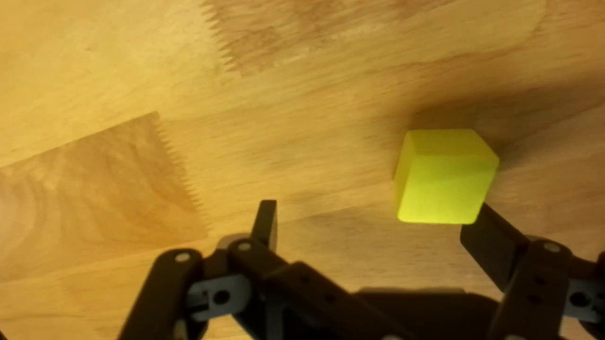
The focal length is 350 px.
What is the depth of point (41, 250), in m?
0.236
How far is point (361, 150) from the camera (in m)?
0.164
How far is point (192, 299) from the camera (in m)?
0.099
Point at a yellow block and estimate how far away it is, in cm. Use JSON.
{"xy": [448, 161], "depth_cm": 12.8}
